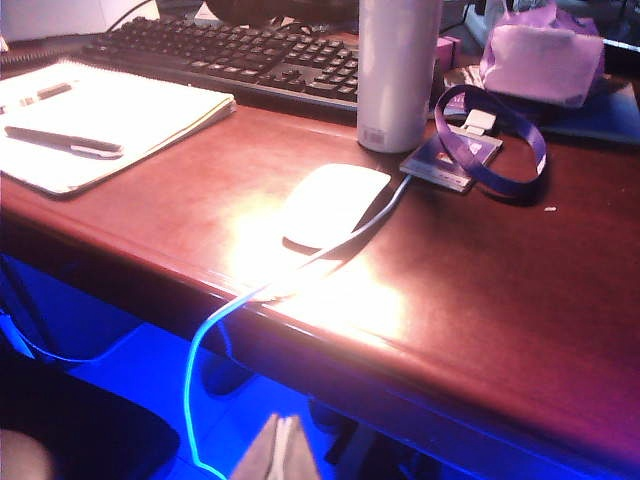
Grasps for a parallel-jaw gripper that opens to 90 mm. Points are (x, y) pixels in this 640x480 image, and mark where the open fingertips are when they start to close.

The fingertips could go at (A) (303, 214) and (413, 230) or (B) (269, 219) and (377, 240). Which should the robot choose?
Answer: B

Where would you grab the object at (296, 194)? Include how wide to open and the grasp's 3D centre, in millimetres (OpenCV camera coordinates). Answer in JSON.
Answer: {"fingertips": [[271, 212], [377, 243]], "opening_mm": 86, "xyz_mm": [-5, -10, 324]}

